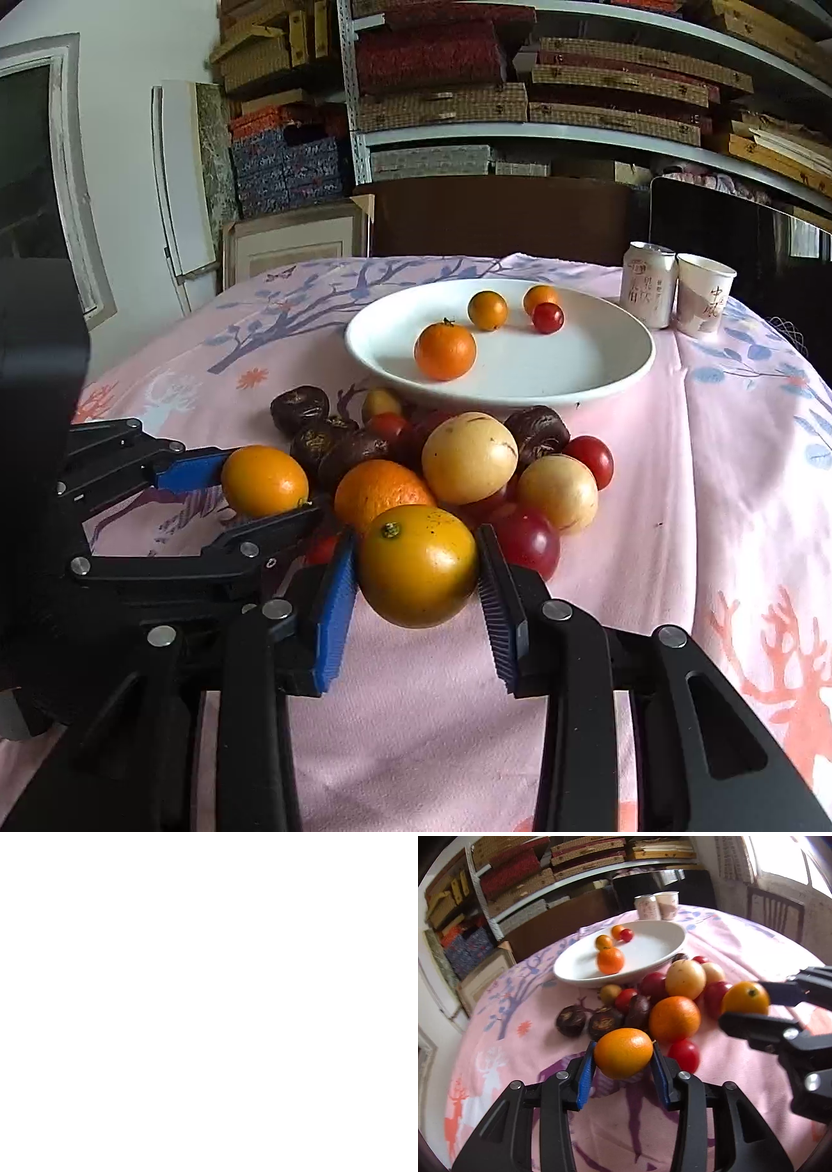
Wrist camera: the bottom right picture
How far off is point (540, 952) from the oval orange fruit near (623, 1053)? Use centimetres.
about 54.6 centimetres
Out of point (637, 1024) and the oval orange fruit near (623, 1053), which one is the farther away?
point (637, 1024)
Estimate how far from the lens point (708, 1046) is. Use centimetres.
about 13.2 centimetres
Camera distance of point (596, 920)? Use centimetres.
about 103.0 centimetres
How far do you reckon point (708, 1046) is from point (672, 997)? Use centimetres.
about 5.9 centimetres
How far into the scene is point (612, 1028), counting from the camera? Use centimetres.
about 15.5 centimetres
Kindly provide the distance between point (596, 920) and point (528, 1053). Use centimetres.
about 109.1 centimetres
